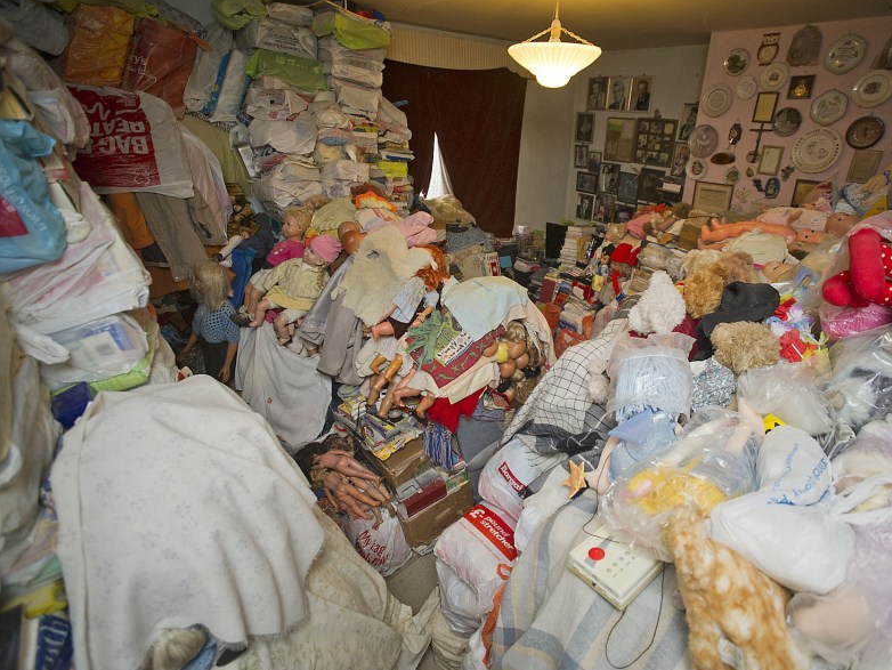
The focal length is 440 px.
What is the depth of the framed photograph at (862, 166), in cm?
325.4
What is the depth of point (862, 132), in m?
3.23
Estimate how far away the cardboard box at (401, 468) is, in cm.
207.9
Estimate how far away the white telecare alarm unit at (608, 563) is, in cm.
95.1
